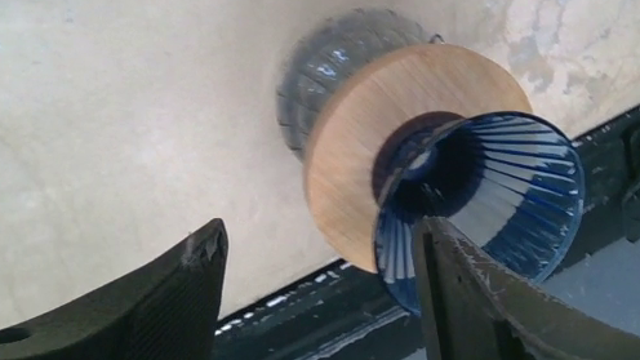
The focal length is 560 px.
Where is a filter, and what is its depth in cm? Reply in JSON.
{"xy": [487, 172], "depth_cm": 27.2}
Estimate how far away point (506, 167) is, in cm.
26.1
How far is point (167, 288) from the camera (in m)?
0.097
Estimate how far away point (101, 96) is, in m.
0.310
